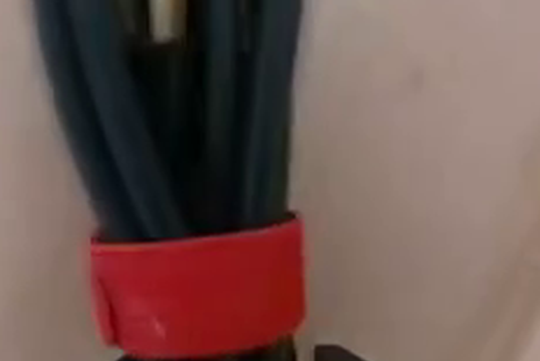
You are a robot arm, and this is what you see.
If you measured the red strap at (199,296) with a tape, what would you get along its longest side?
2.5 centimeters
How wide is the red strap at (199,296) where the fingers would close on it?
1.3 centimeters
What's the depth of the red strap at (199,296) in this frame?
8.5 centimeters
